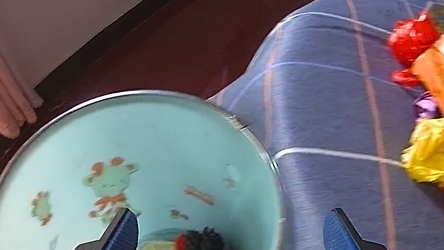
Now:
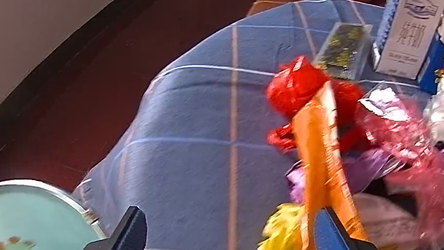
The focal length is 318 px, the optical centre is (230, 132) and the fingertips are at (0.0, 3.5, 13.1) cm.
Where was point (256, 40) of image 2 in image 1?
[367, 3]
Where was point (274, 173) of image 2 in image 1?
[401, 104]
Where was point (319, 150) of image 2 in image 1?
out of view
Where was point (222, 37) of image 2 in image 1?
out of view
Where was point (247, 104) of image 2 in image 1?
[370, 49]
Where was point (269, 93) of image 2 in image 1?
[391, 41]
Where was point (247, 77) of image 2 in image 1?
[368, 29]
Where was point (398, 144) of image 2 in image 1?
out of view
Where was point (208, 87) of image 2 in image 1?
[337, 30]
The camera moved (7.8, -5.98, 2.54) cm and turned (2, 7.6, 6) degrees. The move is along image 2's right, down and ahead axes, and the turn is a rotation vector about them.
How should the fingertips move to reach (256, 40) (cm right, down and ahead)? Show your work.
In image 1: (367, 3)
Lens distortion: too large to triangulate
Estimated depth ≈ 34.7 cm
Right of the camera ≈ 3.0 cm
Down from the camera ≈ -10.3 cm
From the fingertips = (right, down, depth) − fingertips = (3.0, -10.3, 34.7) − (0.0, 3.5, 13.1) = (3.0, -13.8, 21.6) cm
Between the fingers? no
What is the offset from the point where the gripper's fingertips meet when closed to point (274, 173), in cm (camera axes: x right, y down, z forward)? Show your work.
In image 1: (401, 104)
Lens distortion: too large to triangulate
Estimated depth ≈ 23.4 cm
Right of the camera = (x − centre x) × depth ÷ focal length = (274 − 230) × 23.4 ÷ 318 = 3.2 cm
Down from the camera = (y − centre y) × depth ÷ focal length = (173 − 132) × 23.4 ÷ 318 = 3.0 cm
From the fingertips = (right, down, depth) − fingertips = (3.2, 3.0, 23.4) − (0.0, 3.5, 13.1) = (3.2, -0.5, 10.3) cm
Between the fingers? no
